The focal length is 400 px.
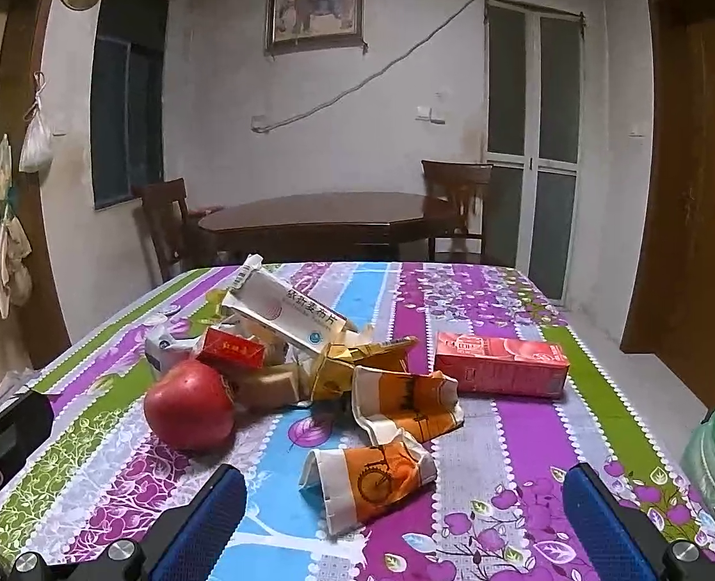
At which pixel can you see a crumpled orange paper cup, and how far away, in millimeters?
[404, 402], 324 millimeters

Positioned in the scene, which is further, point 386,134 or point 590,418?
point 386,134

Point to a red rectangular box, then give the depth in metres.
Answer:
(500,365), 0.347 metres

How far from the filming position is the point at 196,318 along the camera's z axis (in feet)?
1.94

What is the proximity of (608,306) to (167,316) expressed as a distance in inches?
95.13

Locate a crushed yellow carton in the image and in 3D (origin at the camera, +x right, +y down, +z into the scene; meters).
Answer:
(340, 370), at (-0.014, 0.063, 0.312)

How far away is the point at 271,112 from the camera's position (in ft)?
7.49

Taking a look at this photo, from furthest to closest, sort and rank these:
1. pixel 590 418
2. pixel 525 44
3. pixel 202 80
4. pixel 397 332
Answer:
pixel 202 80
pixel 525 44
pixel 397 332
pixel 590 418

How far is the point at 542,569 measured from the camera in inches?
6.65

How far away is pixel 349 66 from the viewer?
7.086ft

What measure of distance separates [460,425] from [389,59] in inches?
94.21

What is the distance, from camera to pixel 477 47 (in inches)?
81.01

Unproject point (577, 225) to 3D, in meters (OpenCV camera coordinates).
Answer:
(1.454, -0.488, 2.338)

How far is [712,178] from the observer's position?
1.28 metres

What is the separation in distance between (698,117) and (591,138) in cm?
84.6

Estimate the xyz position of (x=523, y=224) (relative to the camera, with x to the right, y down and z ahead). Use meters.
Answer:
(1.090, -0.473, 2.455)

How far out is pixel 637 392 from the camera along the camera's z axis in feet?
4.88

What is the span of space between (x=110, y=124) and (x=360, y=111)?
1.45 meters

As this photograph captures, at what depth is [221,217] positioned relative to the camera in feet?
5.41

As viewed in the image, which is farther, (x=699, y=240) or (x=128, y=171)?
(x=128, y=171)
